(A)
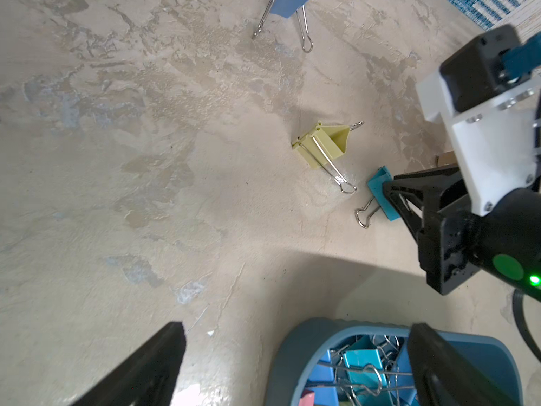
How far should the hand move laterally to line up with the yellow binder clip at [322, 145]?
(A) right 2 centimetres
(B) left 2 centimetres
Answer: A
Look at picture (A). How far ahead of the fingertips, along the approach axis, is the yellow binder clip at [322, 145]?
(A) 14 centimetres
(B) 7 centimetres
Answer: A
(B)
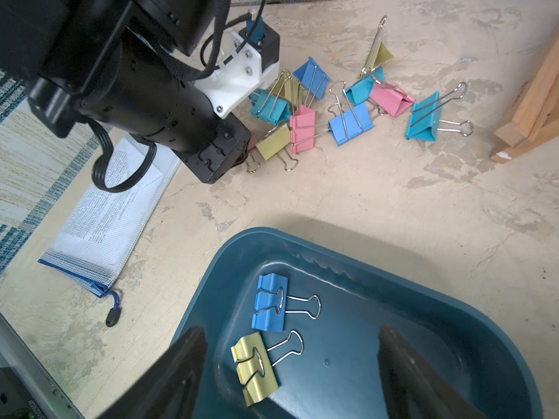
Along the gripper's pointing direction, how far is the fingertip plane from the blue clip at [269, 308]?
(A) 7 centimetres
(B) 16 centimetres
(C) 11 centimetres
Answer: C
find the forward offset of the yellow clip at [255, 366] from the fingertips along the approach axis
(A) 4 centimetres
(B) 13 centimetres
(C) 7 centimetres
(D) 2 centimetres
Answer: C
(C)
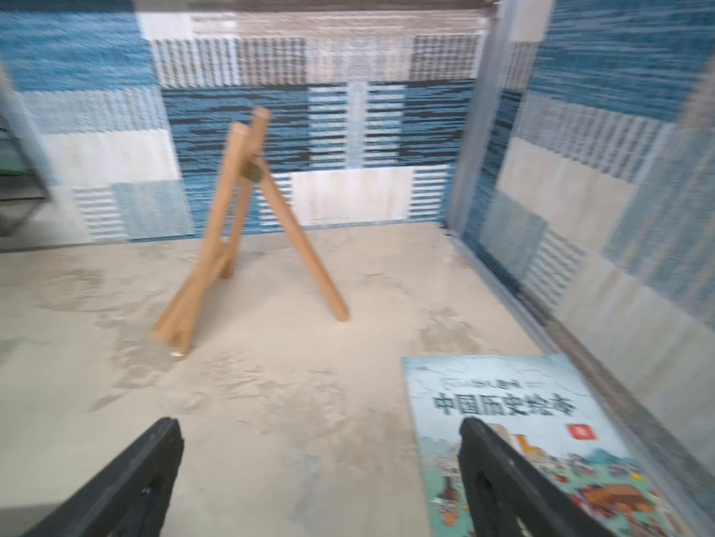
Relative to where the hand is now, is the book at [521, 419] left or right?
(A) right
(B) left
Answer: A
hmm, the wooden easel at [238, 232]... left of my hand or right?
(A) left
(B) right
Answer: A
